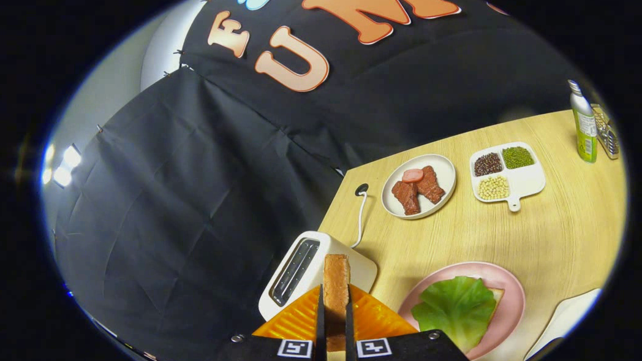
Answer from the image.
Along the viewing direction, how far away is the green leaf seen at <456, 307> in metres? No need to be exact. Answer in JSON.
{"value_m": 0.17}

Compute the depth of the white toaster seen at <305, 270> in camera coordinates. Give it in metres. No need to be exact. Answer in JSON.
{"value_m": 0.28}

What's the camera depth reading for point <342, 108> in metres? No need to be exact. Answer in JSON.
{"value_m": 0.79}

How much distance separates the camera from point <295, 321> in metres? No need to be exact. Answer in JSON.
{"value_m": 0.08}

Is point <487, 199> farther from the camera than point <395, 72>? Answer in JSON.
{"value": false}

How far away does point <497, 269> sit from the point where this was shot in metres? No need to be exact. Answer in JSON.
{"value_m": 0.16}

